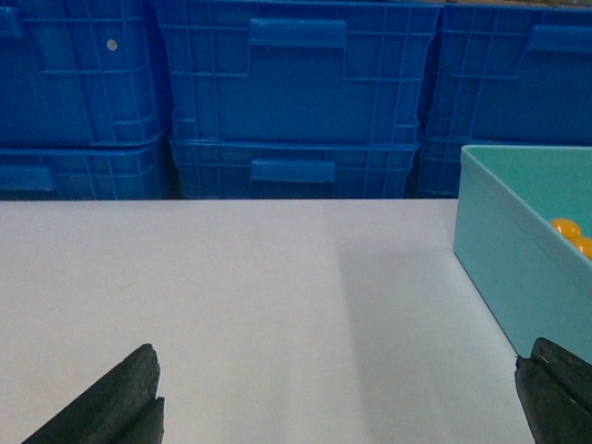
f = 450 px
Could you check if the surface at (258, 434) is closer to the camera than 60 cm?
Yes.
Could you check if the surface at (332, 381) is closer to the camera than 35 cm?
Yes.
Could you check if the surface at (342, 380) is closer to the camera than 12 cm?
No.
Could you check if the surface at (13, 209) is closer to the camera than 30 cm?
No.
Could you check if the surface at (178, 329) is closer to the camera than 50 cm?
Yes.
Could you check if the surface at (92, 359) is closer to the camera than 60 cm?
Yes.
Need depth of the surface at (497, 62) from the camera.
53.7 cm.
